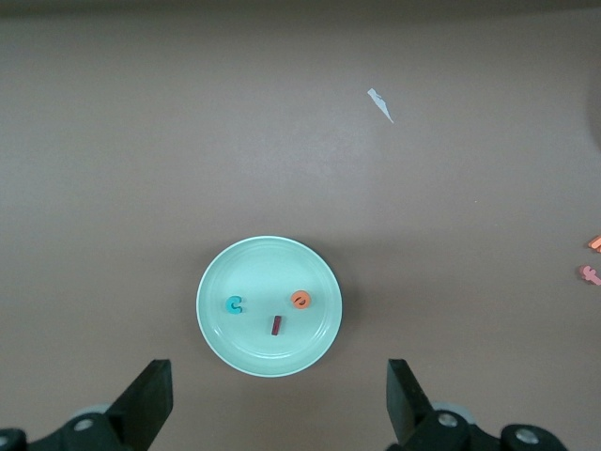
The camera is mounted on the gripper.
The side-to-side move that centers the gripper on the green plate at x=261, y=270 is 49 mm to the left.
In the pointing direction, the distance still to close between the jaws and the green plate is 344 mm.
